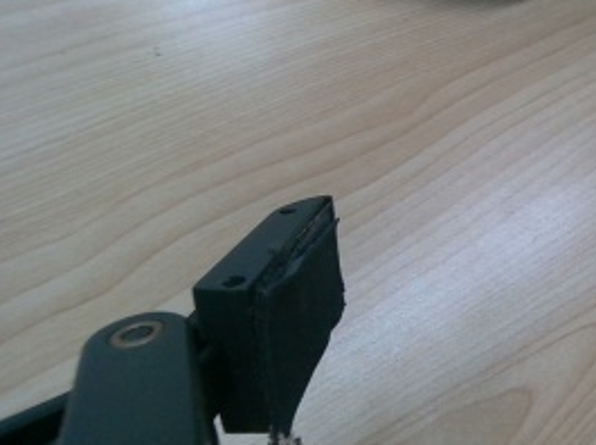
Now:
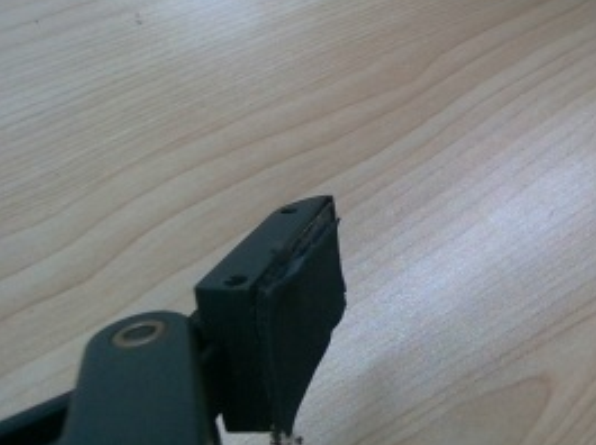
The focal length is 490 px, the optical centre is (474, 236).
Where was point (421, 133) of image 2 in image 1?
[417, 162]
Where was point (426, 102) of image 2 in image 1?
[422, 133]
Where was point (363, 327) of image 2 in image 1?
[360, 340]
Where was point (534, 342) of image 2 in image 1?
[517, 357]
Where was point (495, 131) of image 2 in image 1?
[485, 161]
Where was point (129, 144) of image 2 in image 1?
[146, 168]
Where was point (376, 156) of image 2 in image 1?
[375, 182]
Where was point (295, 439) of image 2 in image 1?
[293, 440]
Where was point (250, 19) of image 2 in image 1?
[260, 53]
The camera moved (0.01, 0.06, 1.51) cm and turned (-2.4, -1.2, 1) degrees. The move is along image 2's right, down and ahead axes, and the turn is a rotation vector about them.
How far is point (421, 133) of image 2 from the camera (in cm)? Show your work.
Match in image 1: (417, 162)
Lens distortion: small
Without the rotation = (417, 162) rotated by (2.4, 1.2, -1) degrees = (426, 142)
Disparity in y = 142 - 133 = 9 px, too small to triangulate
Estimated depth ≈ 18.8 cm
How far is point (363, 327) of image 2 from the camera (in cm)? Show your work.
Match in image 1: (360, 340)
Lens distortion: small
Without the rotation = (360, 340) rotated by (2.4, 1.2, -1) degrees = (373, 320)
Disparity in x = 373 - 363 = 10 px
Pixels from centre = 373 - 474 = -101 px
Depth = (focal length × move right - pixels from centre × move ahead) / disparity = (490 × 0.01 - (-101) × 1.51) / 10 = (4.9 - (-152.51)) / 10 = 157.41 / 10 = 15.7 cm
